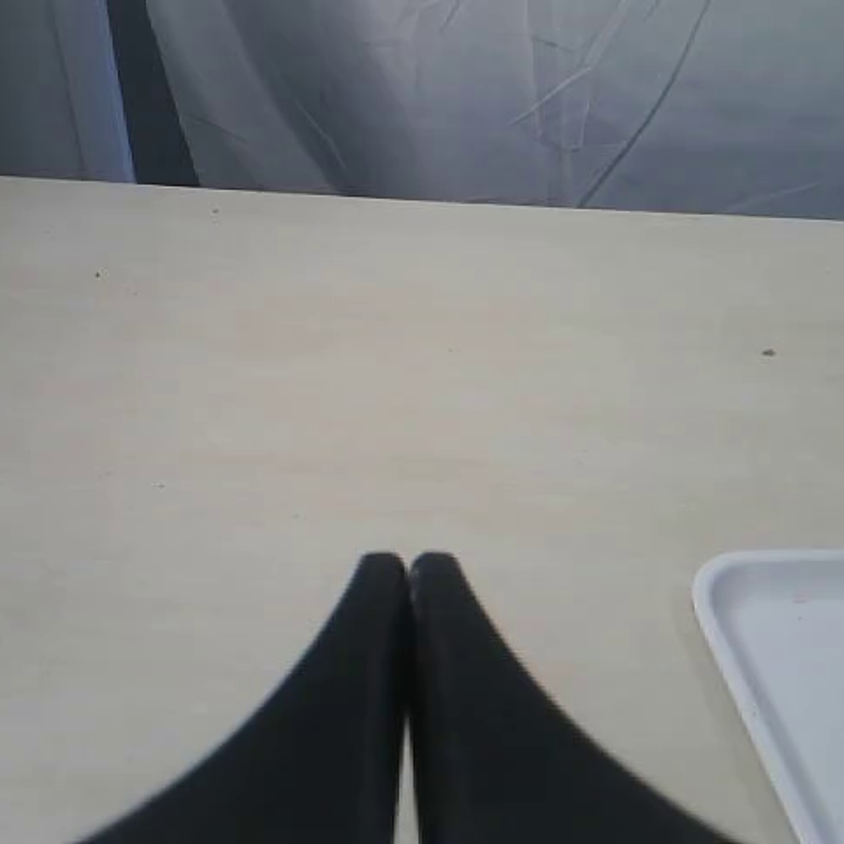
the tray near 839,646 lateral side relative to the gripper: right
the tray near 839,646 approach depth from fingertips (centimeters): 14.6
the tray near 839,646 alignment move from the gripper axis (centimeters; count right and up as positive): [14.7, -11.6]
